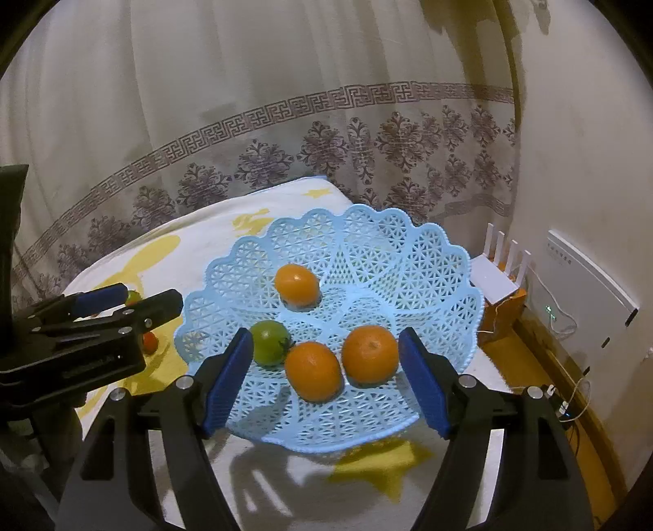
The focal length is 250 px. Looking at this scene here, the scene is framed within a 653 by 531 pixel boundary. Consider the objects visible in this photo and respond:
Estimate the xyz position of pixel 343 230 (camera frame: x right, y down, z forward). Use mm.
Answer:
(19, -37, 249)

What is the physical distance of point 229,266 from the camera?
22.2cm

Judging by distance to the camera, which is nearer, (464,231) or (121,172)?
(121,172)

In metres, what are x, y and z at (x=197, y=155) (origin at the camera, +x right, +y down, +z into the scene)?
(-0.294, -0.259, 0.488)

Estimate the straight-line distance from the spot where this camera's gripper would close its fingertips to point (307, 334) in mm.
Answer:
74

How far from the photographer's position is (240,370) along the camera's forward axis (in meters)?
0.098

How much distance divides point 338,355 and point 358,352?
37mm

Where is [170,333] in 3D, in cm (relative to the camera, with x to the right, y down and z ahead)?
(-17.5, 7.6, 24.2)

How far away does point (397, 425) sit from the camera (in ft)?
0.282

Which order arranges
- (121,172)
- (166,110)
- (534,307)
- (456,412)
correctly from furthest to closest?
(534,307)
(121,172)
(166,110)
(456,412)

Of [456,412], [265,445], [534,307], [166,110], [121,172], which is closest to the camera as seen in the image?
[456,412]

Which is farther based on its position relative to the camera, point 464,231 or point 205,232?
point 464,231

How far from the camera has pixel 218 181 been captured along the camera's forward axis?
0.547 metres

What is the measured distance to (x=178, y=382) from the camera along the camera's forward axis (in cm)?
7.0

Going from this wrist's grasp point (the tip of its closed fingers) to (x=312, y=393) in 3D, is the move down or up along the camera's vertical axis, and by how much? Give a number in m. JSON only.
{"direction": "down", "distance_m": 0.040}

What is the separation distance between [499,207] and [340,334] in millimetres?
856

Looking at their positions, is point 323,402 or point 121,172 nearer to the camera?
point 323,402

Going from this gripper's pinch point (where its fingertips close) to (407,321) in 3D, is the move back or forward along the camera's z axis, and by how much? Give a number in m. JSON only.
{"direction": "forward", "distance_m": 0.057}

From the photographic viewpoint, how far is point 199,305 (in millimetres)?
185

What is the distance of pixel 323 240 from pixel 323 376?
0.484ft

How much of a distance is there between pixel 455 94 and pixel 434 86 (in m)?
0.099

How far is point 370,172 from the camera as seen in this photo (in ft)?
1.679

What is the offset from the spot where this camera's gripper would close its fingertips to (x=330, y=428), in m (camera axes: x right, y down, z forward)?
(0.002, 0.049, -0.016)

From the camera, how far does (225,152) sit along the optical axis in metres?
0.512

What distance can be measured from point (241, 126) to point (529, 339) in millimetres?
1223

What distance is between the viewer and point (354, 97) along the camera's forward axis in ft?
1.358

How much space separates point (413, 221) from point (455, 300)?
51.1 cm
